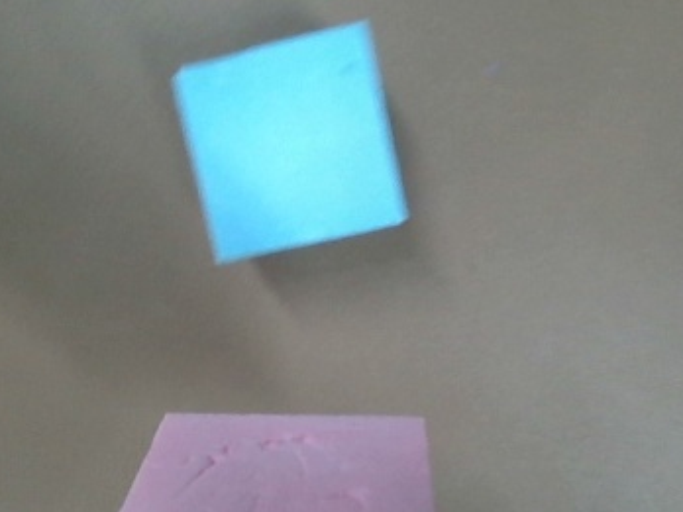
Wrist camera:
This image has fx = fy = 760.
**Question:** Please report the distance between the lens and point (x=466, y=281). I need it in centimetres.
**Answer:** 29.7 centimetres.

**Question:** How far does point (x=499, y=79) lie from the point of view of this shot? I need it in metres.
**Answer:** 0.291 metres.

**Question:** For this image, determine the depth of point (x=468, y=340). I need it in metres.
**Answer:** 0.299 metres.

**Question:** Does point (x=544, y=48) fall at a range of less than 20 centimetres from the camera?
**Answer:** No.

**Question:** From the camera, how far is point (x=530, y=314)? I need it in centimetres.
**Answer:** 29.8 centimetres.

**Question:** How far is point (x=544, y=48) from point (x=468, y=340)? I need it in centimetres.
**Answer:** 11.3 centimetres.

